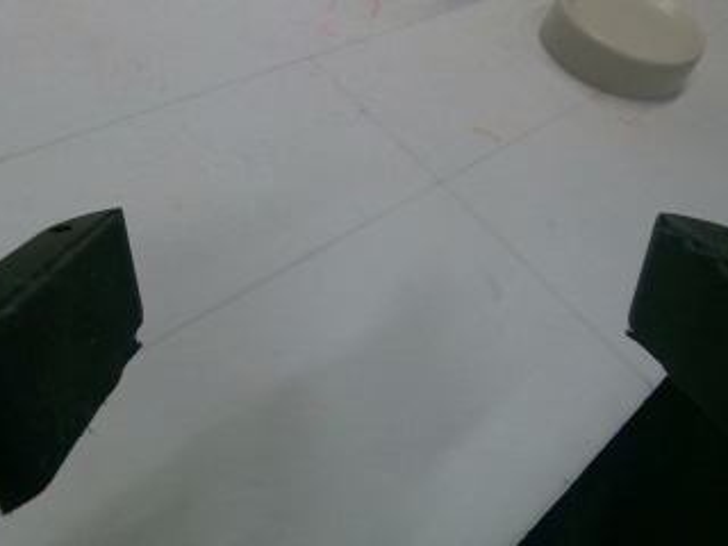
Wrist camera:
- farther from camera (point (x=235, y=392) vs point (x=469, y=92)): Point (x=469, y=92).
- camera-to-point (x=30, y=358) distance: 2.4 in.
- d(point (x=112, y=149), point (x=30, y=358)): 5.5 in.
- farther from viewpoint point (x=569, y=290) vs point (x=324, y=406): Point (x=569, y=290).
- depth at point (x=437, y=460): 5.4 in.
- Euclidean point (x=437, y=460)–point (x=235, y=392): 2.4 in.
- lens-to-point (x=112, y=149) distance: 7.0 in.
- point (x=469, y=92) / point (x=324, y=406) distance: 6.7 in.
